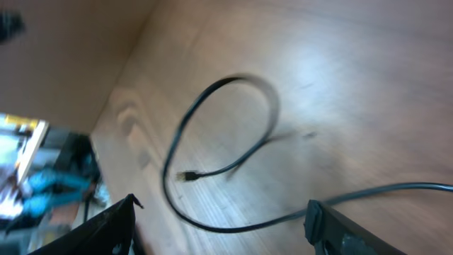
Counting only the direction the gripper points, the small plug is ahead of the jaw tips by 25.9 centimeters.
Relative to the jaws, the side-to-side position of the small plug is 7.0 centimeters to the left.
